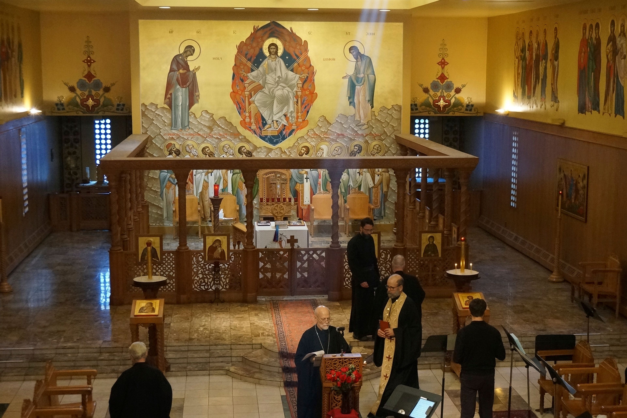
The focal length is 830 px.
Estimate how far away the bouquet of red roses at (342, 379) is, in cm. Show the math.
Opposite edges: (326, 379), (357, 370)
Physical size: about 32.1 cm
Size in the image = sqrt((357 - 326)^2 + (379 - 370)^2) = 32 px
Distance from the camera = focal length * physical size / size in the image = 830 * 32.1 / 32 = 832.6 cm
